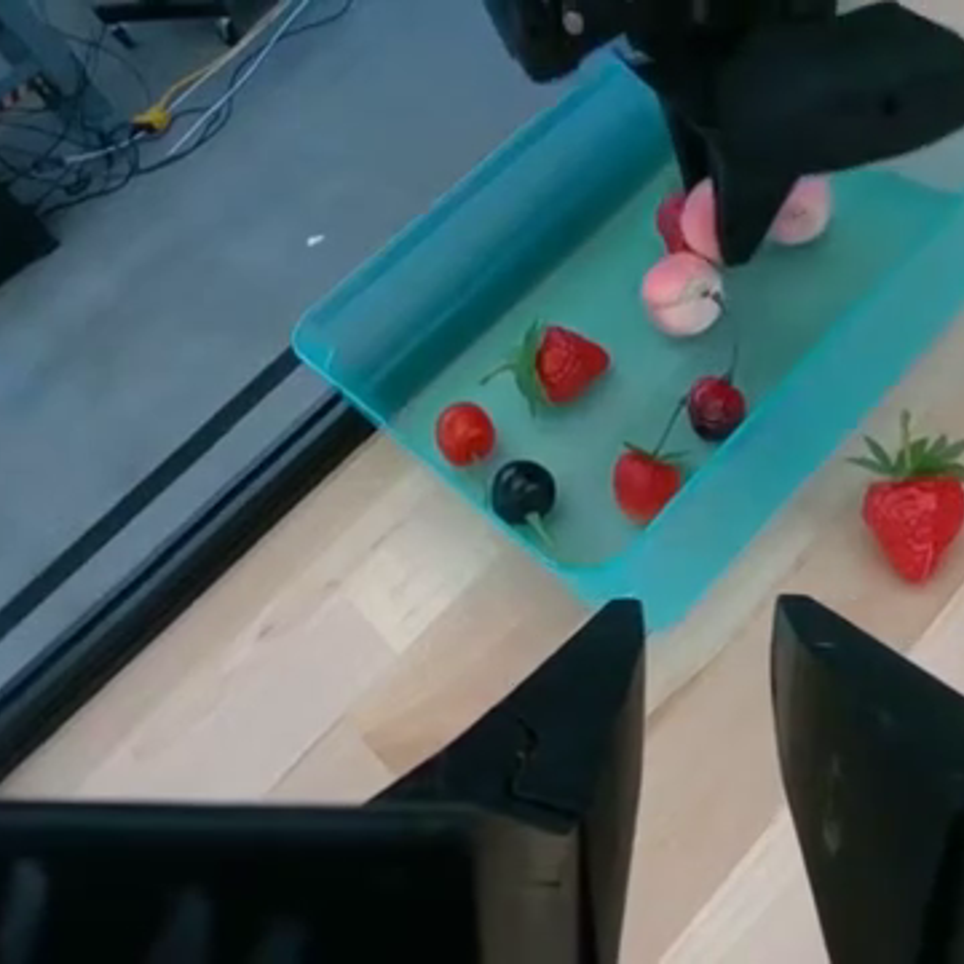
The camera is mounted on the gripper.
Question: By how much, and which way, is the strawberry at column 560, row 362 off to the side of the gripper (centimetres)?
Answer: left by 3.0 centimetres

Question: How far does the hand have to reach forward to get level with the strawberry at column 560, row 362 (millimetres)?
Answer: 248 millimetres

